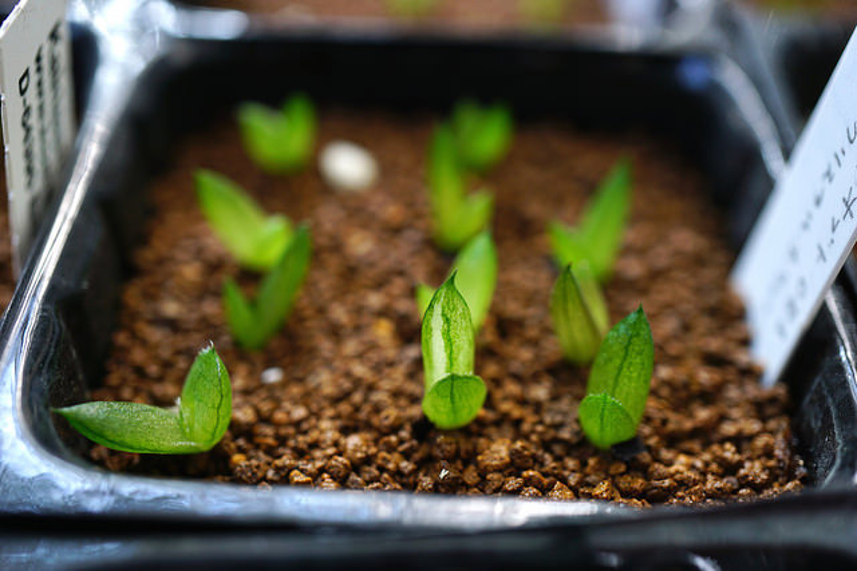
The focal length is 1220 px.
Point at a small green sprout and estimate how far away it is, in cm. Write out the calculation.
Pixel: (162, 421)
Endpoints: (83, 435), (230, 399)
Size in the image = √((230 − 83)² + (435 − 399)²) = 151 px
Physical size ≈ 1.3 cm
Distance from the camera = focal length × physical size / size in the image = 1220 × 1.3 / 151 = 10.5 cm
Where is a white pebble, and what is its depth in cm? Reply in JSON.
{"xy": [347, 166], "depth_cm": 14.9}
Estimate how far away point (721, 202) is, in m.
0.148
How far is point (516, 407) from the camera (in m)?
0.118
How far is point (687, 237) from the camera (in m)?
0.143
